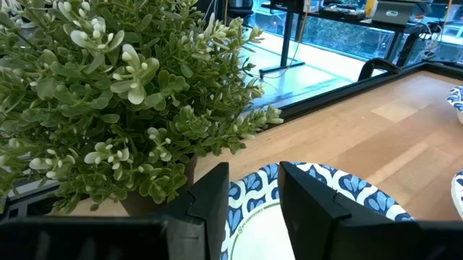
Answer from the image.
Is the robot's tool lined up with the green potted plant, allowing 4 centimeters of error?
Nope
